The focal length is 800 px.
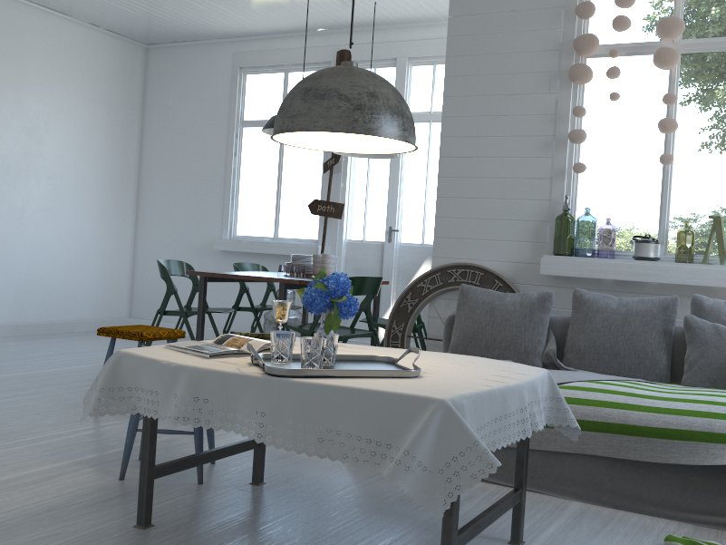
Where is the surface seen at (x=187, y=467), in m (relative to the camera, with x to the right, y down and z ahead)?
(-0.75, 0.83, 3.44)

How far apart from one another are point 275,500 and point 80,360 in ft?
14.5

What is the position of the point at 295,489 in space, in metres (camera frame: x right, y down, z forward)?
(-0.32, 1.04, 3.87)

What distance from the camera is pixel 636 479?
151 inches

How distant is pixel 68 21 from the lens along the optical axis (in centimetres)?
934

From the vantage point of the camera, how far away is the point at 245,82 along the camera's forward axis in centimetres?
976

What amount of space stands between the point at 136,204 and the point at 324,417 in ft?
27.7

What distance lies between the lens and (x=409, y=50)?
8629 mm

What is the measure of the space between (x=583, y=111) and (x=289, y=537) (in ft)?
11.2

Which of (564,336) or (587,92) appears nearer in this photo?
(564,336)

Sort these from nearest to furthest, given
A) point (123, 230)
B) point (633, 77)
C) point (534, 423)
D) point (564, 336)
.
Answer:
point (534, 423) < point (564, 336) < point (633, 77) < point (123, 230)

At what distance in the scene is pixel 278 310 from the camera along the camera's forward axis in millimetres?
3524

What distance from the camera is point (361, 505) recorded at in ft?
12.1

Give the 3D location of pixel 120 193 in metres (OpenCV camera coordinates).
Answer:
(-3.07, -1.00, 10.22)

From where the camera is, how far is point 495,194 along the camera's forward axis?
570 cm

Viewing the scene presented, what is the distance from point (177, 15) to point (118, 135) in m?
1.89

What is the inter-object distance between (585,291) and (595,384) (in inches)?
35.7

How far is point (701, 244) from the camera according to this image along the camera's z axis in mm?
5114

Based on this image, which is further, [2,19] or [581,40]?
[2,19]

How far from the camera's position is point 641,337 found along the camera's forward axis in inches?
184

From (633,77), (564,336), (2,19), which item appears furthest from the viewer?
(2,19)

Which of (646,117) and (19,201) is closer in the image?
(646,117)

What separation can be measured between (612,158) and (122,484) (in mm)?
3677
